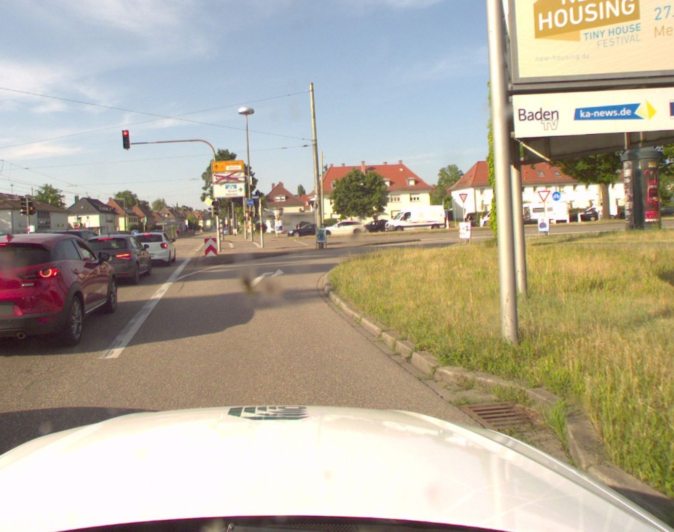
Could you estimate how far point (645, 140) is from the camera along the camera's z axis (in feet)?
23.3

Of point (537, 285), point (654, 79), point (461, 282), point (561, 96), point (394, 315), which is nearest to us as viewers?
point (654, 79)

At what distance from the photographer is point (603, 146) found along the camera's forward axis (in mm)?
7540

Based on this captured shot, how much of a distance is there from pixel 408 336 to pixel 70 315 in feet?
14.0

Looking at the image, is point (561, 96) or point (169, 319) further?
point (169, 319)

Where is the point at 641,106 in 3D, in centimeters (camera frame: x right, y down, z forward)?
(322, -173, 566)

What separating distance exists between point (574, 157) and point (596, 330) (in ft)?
9.26

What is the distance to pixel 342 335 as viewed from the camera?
677 centimetres

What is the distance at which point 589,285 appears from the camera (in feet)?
33.0

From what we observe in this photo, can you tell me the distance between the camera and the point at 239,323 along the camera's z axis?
759cm

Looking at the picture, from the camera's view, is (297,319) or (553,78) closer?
(553,78)

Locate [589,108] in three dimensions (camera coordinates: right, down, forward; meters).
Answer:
(2.68, -1.70, 5.60)

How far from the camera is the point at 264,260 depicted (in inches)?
821

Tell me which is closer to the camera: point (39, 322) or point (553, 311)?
point (39, 322)

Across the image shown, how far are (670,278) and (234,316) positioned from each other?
8640 millimetres

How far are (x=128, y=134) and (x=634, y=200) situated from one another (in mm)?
28551

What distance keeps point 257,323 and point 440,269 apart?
301 inches

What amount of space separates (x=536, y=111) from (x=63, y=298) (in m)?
5.98

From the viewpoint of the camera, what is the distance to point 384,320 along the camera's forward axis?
706 cm

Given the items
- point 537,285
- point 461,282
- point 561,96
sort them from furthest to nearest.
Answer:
point 461,282 → point 537,285 → point 561,96

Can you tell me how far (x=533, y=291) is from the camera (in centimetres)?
823

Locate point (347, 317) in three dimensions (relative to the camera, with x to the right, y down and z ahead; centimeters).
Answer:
(10, 83, 813)

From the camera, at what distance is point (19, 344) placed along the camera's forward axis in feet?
19.4
